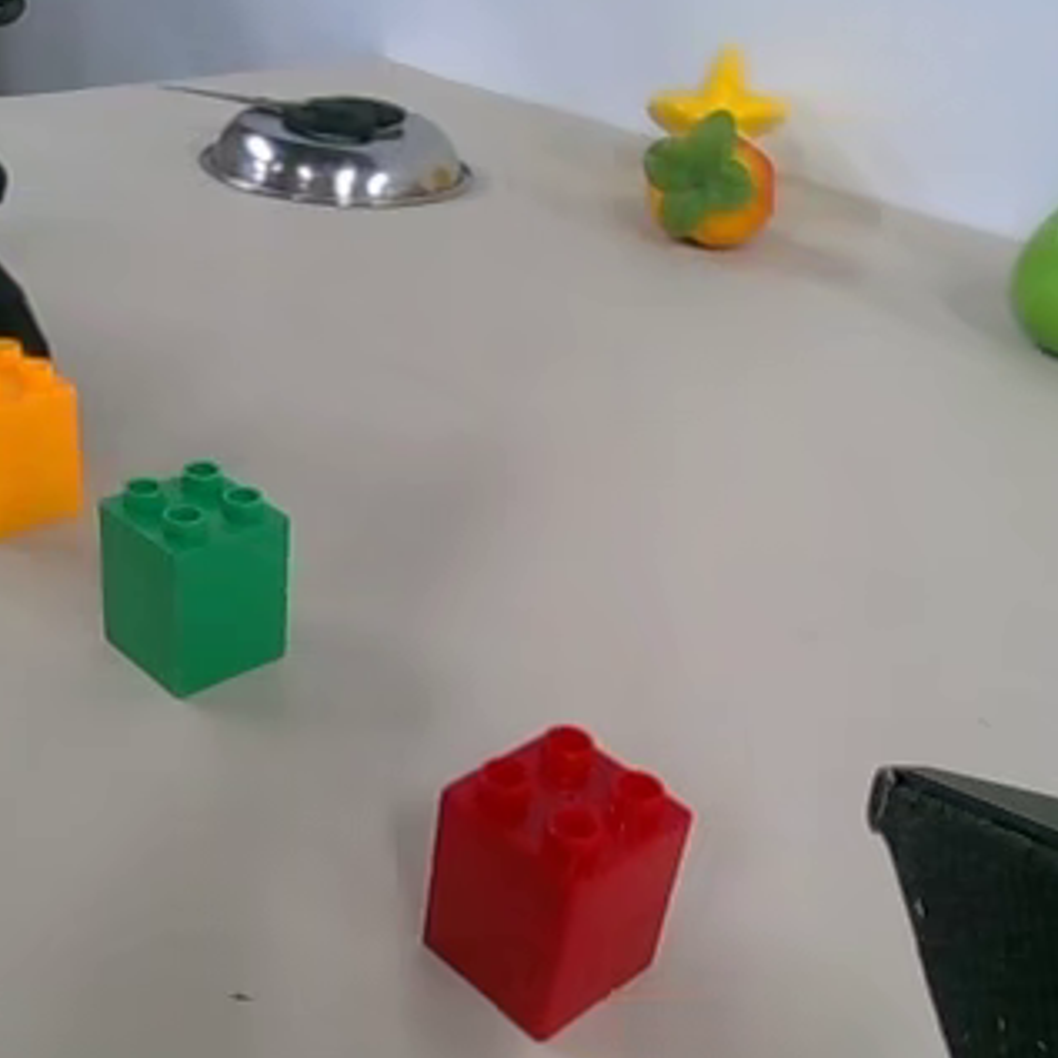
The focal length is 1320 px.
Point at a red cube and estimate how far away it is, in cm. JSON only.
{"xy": [562, 882], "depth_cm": 21.4}
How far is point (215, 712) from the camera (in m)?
0.31
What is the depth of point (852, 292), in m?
0.60
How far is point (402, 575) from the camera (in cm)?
36.1
